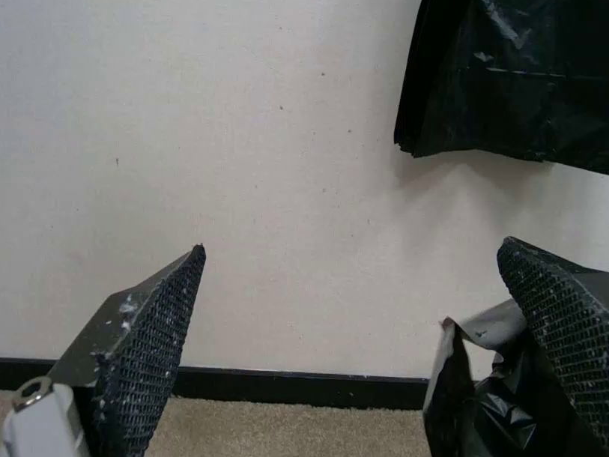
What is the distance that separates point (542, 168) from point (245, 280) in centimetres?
50.3

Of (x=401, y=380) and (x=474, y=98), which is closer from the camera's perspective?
(x=474, y=98)

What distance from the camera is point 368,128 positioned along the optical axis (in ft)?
1.809

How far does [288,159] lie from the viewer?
57.1 cm

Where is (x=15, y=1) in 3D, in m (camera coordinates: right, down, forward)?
(-0.398, -0.236, 0.518)

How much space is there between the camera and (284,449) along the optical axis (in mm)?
639

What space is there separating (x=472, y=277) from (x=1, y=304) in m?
0.826

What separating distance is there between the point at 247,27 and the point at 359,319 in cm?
40.3

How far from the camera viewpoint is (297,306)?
649 mm

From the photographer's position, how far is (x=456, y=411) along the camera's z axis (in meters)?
0.355

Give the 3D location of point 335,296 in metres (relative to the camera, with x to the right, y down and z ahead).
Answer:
(0.055, 0.089, 0.640)

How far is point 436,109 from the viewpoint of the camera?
0.475 m

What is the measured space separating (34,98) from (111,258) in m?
0.211

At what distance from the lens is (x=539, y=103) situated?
462 mm

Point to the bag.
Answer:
(481,414)

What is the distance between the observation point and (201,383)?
2.304 feet
